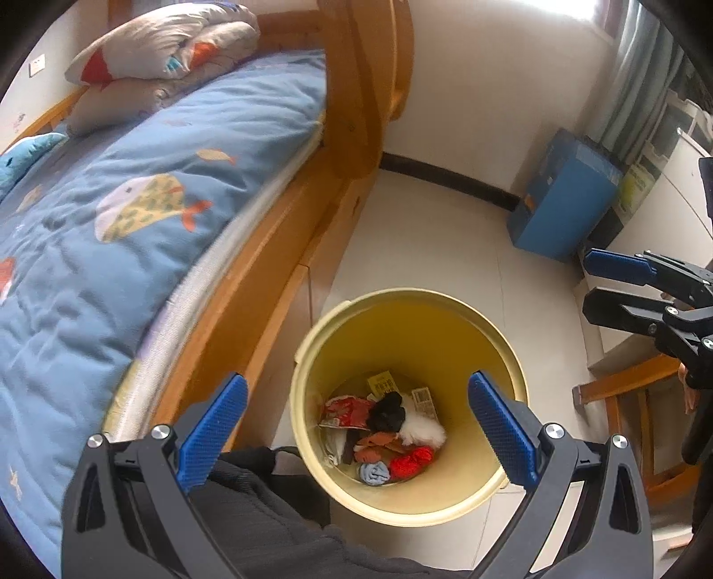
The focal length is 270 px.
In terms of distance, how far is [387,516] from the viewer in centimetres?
20.1

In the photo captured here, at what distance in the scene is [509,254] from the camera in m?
0.839

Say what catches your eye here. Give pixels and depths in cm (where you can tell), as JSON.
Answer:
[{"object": "blue fish-print quilt", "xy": [111, 214]}, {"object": "yellow bin", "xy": [414, 329], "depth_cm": 40.9}, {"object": "wooden chair", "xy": [633, 387]}, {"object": "blue box", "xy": [562, 196], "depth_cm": 64.9}]

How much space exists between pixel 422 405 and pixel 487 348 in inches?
7.95

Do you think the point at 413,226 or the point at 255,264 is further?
the point at 413,226

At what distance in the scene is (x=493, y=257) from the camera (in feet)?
2.685

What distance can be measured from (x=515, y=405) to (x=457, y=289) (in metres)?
0.682

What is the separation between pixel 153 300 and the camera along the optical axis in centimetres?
17.8

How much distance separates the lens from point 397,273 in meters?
0.729

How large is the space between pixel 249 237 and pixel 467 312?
28.3 centimetres

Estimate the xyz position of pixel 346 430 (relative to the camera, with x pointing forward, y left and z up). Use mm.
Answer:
(462, 21, -245)

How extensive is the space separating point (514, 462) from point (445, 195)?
3.456 feet

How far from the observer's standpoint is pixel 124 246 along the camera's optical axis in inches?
6.97

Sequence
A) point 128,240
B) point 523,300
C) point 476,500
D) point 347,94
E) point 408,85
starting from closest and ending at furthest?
point 128,240, point 476,500, point 347,94, point 408,85, point 523,300

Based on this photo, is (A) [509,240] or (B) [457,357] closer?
(B) [457,357]

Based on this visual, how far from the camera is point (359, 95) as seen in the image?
325 mm

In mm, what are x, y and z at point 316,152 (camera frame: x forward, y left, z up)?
(388, 67, 229)

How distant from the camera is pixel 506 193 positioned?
0.933m
